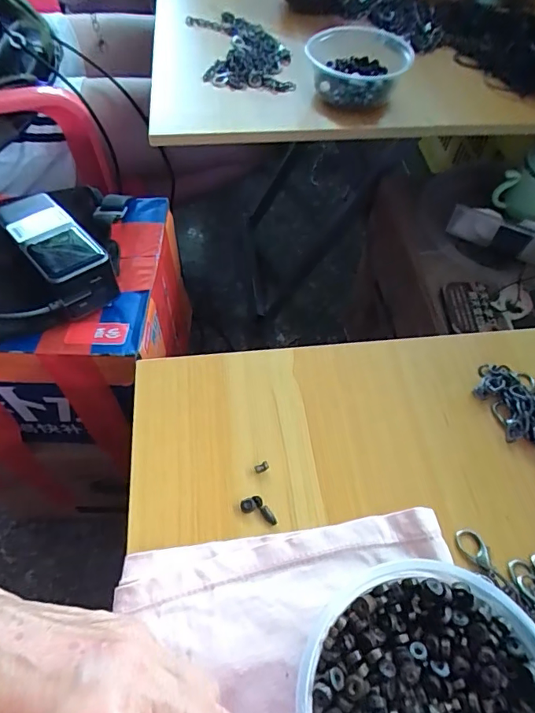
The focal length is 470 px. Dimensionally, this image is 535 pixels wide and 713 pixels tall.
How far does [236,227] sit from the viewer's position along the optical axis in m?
1.127

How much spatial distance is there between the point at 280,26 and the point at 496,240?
41.1 cm

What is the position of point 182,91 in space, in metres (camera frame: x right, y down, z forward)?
(-0.121, -0.378, 0.669)

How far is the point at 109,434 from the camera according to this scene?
52.2cm

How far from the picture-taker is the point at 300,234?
114.2cm

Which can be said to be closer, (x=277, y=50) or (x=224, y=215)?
(x=277, y=50)

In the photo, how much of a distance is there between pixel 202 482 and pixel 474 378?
19.7 cm

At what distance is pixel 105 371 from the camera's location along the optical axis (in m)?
0.413

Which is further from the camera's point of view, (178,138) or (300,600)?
(178,138)

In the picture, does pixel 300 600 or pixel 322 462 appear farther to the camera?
pixel 322 462

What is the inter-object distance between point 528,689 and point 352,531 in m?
0.100

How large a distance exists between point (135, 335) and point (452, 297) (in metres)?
0.377

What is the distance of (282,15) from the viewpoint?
634mm

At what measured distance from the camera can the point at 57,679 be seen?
0.554ft

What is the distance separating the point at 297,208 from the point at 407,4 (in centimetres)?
55.9

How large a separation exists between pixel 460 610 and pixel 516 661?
0.028m

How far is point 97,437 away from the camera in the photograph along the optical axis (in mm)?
530

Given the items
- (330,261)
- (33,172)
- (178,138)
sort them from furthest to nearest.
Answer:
(330,261), (33,172), (178,138)

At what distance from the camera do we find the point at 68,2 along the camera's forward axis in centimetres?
114.1

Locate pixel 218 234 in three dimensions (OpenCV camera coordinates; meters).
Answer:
(-0.119, -0.295, 1.136)

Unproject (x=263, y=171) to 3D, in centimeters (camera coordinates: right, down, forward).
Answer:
(-0.7, -38.6, 98.1)

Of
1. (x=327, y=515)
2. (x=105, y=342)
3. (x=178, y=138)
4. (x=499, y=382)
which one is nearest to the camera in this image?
(x=327, y=515)

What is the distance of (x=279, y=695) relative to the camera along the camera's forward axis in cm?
22.2
